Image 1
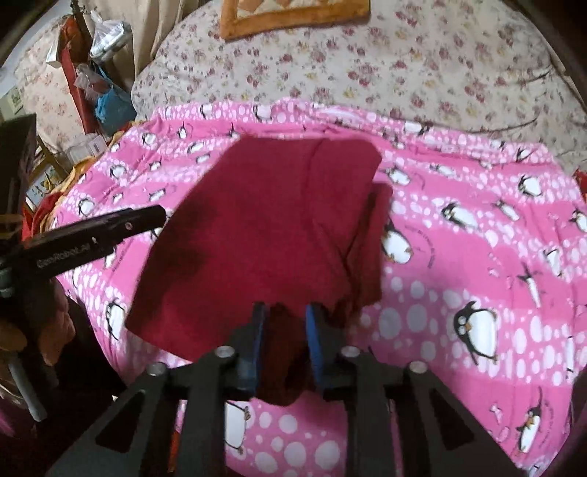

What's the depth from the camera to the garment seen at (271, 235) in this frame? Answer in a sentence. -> It's 15.2 cm away.
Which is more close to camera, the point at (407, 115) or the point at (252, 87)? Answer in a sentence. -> The point at (407, 115) is nearer.
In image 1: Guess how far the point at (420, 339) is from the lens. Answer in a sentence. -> It's 13.3 cm away.
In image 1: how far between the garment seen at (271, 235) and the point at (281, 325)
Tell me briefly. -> approx 6.3 cm
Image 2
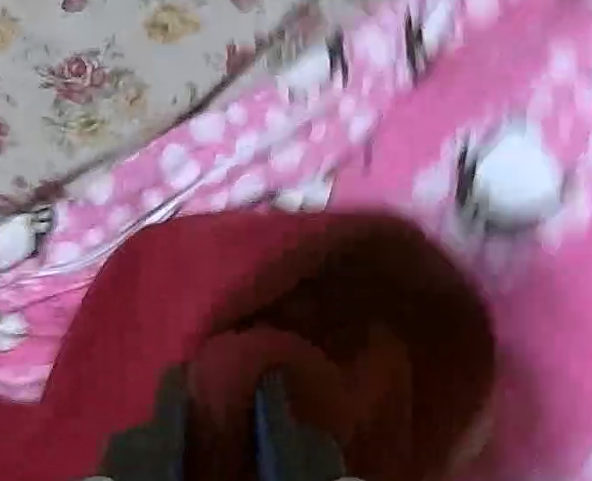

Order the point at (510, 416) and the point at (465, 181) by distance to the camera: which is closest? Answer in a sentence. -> I'd say the point at (510, 416).
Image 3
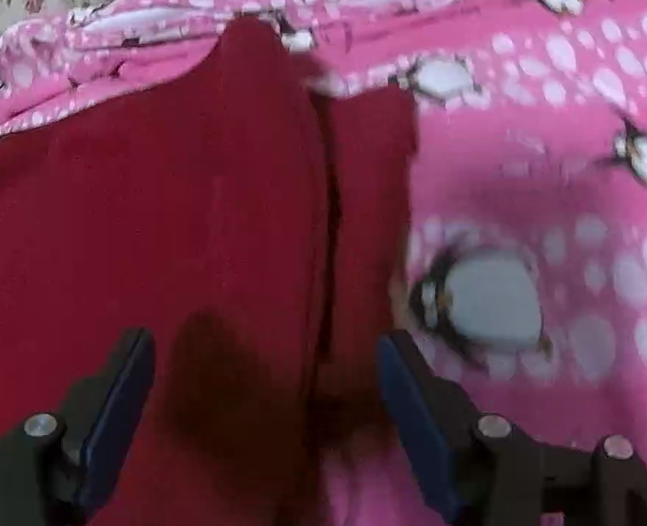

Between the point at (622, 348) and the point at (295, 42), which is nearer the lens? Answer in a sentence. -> The point at (622, 348) is nearer.
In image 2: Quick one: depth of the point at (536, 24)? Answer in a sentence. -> The depth is 23.1 cm.
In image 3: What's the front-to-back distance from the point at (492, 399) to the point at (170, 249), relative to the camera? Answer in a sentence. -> The point at (170, 249) sits 4.5 cm further back.
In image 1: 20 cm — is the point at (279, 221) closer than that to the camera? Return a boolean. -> True
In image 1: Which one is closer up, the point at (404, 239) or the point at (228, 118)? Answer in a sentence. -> Pretty sure it's the point at (404, 239).
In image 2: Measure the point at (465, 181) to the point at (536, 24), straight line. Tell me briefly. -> 8.9 cm or so.
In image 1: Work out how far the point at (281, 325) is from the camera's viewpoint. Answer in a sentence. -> I'd say 11.6 cm.
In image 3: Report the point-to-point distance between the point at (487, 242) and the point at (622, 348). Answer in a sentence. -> It's about 6.6 cm.
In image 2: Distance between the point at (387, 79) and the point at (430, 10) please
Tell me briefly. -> 4.5 cm
